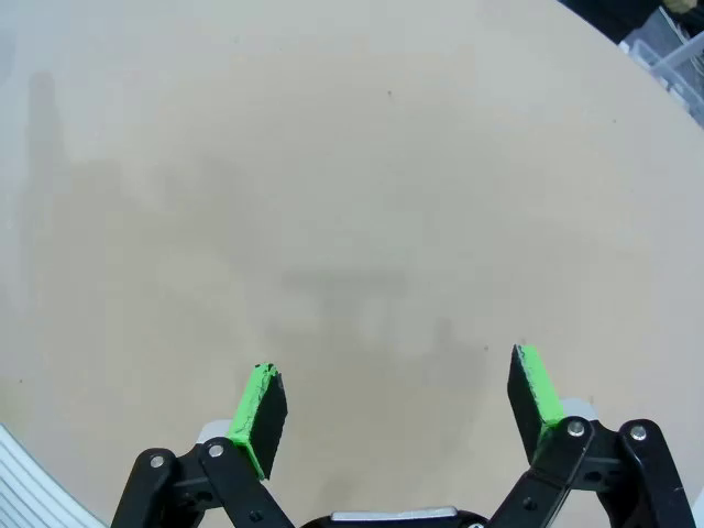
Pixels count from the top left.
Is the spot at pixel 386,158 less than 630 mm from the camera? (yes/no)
Yes
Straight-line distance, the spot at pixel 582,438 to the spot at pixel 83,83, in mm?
About 386 mm.
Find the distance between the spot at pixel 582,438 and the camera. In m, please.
0.080 m.
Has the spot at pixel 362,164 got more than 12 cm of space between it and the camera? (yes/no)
Yes
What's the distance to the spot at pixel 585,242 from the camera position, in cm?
Depth: 25.9 cm.
